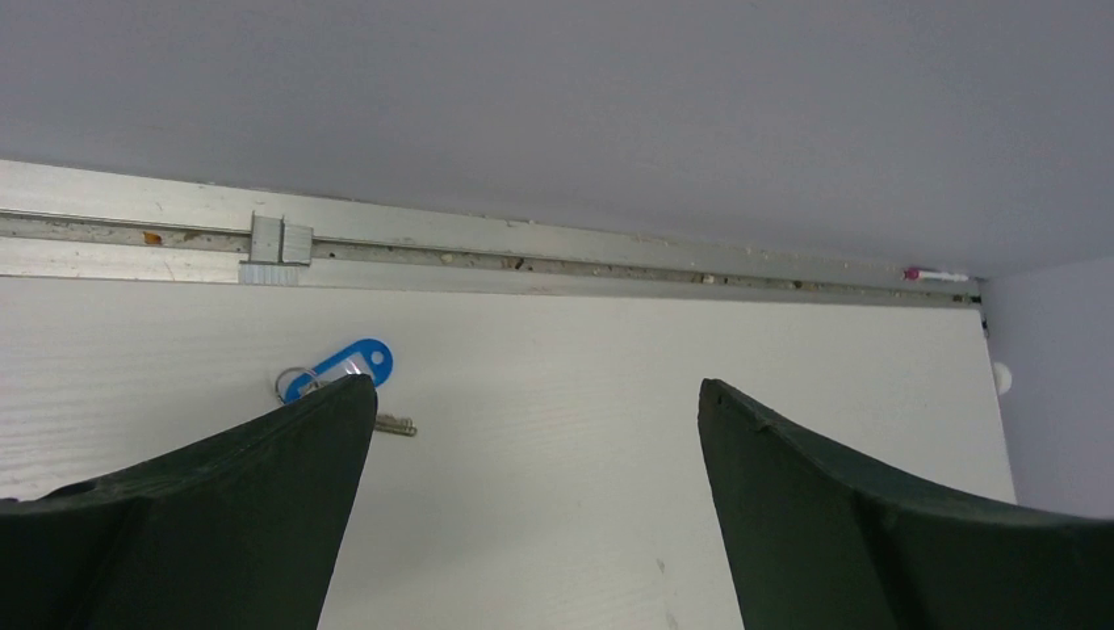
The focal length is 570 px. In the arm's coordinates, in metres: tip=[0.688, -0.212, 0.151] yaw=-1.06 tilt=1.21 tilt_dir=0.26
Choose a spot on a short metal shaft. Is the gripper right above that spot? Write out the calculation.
Short metal shaft: pixel (394, 425)
Where the gripper would land: (388, 418)
Error right in the picture ~ 0.003 m
Error up in the picture ~ -0.004 m
Picture right, in the arm's axes = (cos(yaw), sin(yaw)) = (cos(-1.06), sin(-1.06)) = (0.489, -0.872)
Picture up, in the arm's axes = (-sin(yaw), cos(yaw)) = (0.872, 0.489)
Move = error right * picture right + error up * picture up = 0.003 * (0.489, -0.872) + (-0.004) * (0.872, 0.489) = (-0.002, -0.005) m
Goal = tip + move = (0.688, -0.212) + (-0.002, -0.005) = (0.686, -0.217) m
Length of the move = sqrt((-0.002)**2 + (-0.005)**2) = 0.005 m
Lined up (within 0.02 m)? 0.005 < 0.02, so yes
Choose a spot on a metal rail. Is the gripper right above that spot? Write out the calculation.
Metal rail: pixel (526, 250)
Where the gripper would land: (388, 418)
Error right in the picture ~ 0.068 m
Error up in the picture ~ 0.095 m
Picture right, in the arm's axes = (cos(yaw), sin(yaw)) = (cos(-1.06), sin(-1.06)) = (0.489, -0.872)
Picture up, in the arm's axes = (-sin(yaw), cos(yaw)) = (0.872, 0.489)
Move = error right * picture right + error up * picture up = 0.068 * (0.489, -0.872) + 0.095 * (0.872, 0.489) = (0.116, -0.013) m
Goal = tip + move = (0.688, -0.212) + (0.116, -0.013) = (0.804, -0.225) m
Length of the move = sqrt(0.116**2 + (-0.013)**2) = 0.117 m
Lined up (within 0.02 m)? 0.117 >= 0.02, so no
